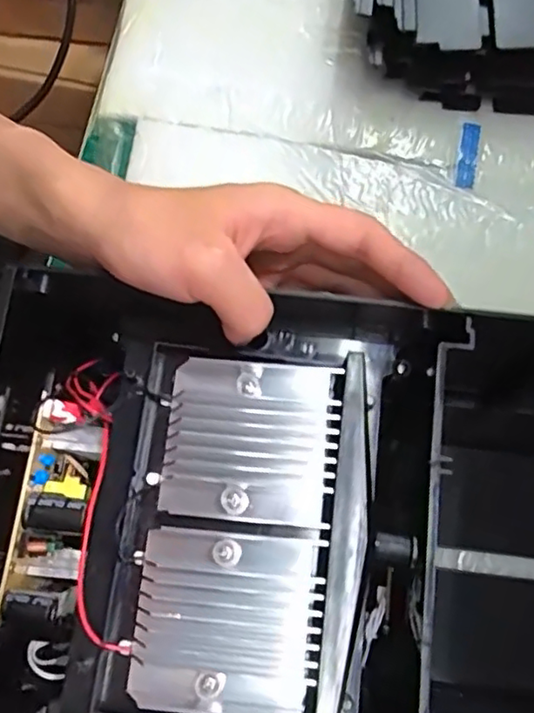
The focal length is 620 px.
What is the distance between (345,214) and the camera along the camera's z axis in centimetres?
25.6

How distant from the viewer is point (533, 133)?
427 millimetres

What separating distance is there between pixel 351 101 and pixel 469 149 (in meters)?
0.088

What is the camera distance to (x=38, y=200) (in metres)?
0.266

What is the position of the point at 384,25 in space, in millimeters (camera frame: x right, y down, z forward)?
(76, -210, 405)

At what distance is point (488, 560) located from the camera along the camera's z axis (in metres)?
0.348

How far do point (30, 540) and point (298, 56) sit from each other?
0.374 meters

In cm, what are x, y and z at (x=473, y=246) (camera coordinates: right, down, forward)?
(13.8, -7.3, 41.9)

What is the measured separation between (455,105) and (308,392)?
0.908 ft

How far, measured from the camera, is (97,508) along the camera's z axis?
0.266m

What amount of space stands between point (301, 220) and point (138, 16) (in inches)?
12.45

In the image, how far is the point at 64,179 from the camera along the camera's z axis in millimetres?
264

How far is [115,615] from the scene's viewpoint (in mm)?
255

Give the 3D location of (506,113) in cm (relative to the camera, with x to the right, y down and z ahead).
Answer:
(16.5, -16.5, 43.3)

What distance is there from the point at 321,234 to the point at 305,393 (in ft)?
0.223

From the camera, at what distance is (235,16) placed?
0.470 metres

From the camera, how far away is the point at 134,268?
24.3 centimetres

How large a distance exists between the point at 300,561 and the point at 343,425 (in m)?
0.063
